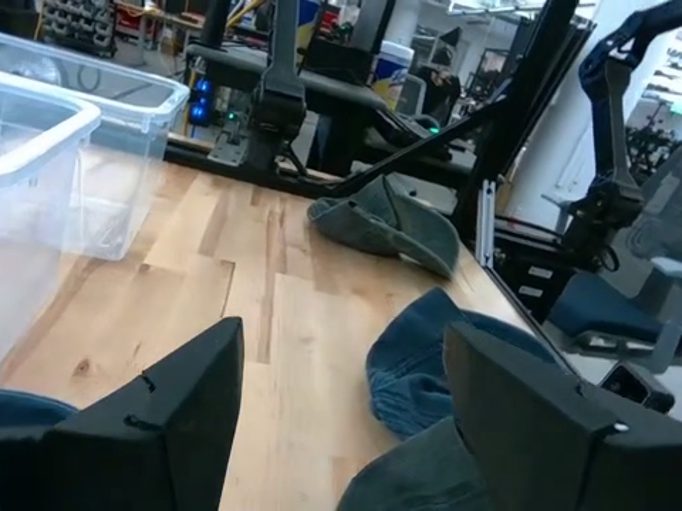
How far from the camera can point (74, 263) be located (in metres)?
0.402

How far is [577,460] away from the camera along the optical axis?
65 mm

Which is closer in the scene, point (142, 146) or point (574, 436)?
point (574, 436)

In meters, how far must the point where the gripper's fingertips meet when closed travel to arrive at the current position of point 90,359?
0.284

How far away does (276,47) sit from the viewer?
2.200 feet

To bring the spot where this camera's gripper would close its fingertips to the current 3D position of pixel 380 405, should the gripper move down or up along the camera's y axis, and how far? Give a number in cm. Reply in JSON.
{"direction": "down", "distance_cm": 9.0}

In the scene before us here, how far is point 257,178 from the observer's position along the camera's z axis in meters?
0.693

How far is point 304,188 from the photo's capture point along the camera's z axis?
724 mm

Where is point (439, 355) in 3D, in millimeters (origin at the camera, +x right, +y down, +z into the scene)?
(79, 81, 379)

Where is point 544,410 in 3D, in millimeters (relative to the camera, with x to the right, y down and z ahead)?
(31, 24, 71)

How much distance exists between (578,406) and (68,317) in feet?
1.229

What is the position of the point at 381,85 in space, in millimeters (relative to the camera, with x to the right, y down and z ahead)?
(113, -484, 1326)

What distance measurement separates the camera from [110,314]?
1.195ft

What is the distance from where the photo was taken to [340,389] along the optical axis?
0.373 metres

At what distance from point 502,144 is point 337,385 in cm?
62.1

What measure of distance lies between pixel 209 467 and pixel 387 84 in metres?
1.366

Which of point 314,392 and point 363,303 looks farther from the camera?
point 363,303

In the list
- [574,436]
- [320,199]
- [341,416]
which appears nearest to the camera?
[574,436]

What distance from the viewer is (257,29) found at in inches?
42.24

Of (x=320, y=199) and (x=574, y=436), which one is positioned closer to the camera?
(x=574, y=436)

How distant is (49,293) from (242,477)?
0.218 metres

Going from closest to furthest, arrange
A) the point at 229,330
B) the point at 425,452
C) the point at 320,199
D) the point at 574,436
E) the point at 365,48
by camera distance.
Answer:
the point at 574,436
the point at 229,330
the point at 425,452
the point at 320,199
the point at 365,48

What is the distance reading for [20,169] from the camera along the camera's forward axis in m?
0.222

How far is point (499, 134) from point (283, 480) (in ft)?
2.352

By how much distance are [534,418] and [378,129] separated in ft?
3.445

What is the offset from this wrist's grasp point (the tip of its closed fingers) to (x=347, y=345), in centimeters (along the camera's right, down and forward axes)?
(0.3, 6.3, 31.3)

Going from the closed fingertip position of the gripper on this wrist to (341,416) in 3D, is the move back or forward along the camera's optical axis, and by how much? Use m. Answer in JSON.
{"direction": "forward", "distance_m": 0.237}
